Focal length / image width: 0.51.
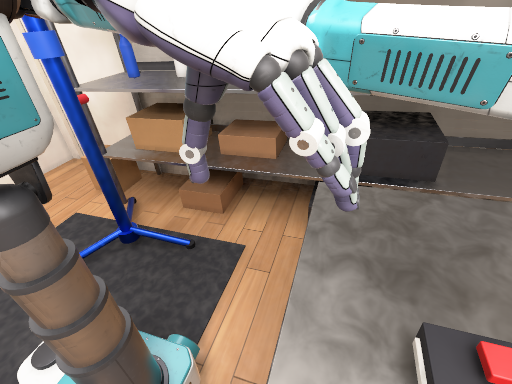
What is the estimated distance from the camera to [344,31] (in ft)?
0.689

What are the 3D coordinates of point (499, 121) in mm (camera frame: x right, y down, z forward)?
(1348, -390, 1480)

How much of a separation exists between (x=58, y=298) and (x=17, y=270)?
86 millimetres

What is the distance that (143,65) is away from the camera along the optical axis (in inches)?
74.45

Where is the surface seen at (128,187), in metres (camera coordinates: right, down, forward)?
(-1.059, -0.037, 2.221)

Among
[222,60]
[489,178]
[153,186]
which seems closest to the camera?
[222,60]

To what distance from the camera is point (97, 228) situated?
5.908 ft

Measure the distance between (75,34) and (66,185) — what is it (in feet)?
3.974

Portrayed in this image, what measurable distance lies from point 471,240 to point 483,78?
1.501 ft

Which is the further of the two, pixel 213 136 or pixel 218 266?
pixel 213 136

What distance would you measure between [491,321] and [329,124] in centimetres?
45.4

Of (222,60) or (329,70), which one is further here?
(329,70)

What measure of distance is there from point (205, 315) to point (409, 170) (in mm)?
1173

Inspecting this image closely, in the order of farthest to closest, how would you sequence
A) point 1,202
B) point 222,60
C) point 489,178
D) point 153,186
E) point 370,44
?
point 153,186, point 489,178, point 1,202, point 370,44, point 222,60

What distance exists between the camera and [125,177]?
7.144 feet

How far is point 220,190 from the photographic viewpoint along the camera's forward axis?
5.950 feet

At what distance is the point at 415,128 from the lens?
4.297 ft

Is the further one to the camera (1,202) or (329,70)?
(1,202)

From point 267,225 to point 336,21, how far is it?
155.5 cm

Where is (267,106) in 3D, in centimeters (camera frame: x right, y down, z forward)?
(0.5, -3.8, 11.7)

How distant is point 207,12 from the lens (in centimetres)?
11.1

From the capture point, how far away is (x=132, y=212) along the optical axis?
1806 millimetres

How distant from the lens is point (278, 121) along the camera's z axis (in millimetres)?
120
